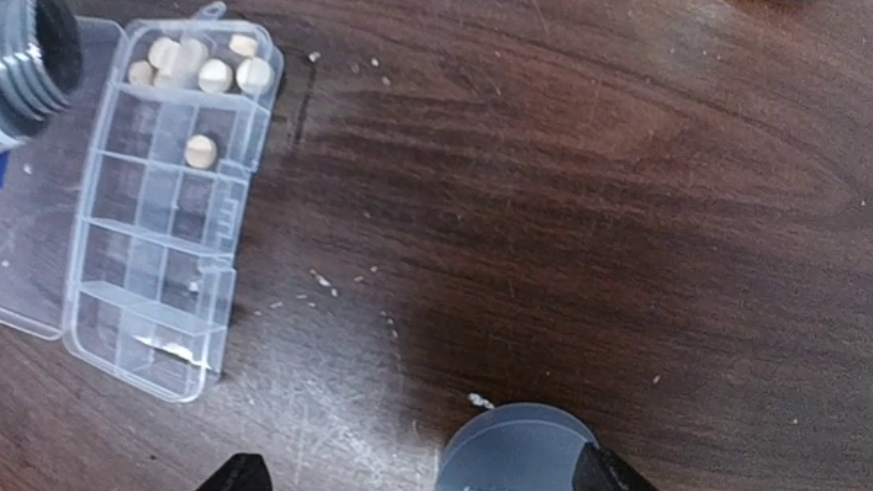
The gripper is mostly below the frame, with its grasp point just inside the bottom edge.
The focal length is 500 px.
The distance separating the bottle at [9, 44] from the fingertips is 15.3 centimeters.
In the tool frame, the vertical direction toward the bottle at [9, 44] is up.
